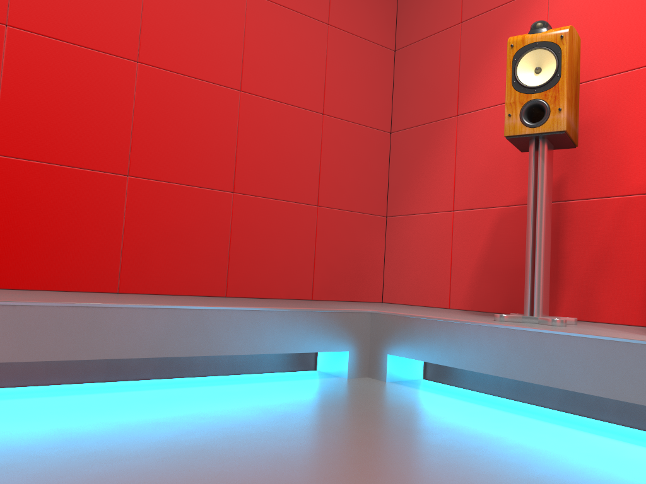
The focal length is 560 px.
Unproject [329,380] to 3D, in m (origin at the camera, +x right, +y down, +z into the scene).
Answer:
(0.02, 0.49, 1.98)

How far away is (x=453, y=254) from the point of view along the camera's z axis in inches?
112

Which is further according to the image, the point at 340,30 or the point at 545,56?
the point at 340,30

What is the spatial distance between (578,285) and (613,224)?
283mm

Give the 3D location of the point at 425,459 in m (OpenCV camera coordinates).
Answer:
(0.21, 0.44, 1.13)

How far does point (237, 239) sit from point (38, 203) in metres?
0.88

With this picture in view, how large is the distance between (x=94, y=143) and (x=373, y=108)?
5.20 ft

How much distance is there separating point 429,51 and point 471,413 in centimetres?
218

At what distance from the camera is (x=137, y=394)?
158 cm

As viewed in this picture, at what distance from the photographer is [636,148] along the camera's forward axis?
2162mm

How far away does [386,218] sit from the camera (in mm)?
3281

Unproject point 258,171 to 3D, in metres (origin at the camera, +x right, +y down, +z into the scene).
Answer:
(-0.32, -0.35, 2.76)

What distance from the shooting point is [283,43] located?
2871mm

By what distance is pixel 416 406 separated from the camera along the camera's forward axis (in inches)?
64.6

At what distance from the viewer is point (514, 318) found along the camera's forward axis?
1888 millimetres

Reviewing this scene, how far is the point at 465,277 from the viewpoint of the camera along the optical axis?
2.76 m

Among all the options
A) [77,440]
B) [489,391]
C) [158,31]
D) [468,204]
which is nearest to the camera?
[77,440]

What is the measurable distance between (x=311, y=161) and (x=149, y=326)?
5.12 feet

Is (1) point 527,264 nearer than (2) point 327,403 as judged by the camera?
No

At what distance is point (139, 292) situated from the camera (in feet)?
7.87

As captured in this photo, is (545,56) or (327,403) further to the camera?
(545,56)

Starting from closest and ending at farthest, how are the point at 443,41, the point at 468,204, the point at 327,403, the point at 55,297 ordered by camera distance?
1. the point at 327,403
2. the point at 55,297
3. the point at 468,204
4. the point at 443,41

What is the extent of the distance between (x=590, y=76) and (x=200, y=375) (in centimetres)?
197
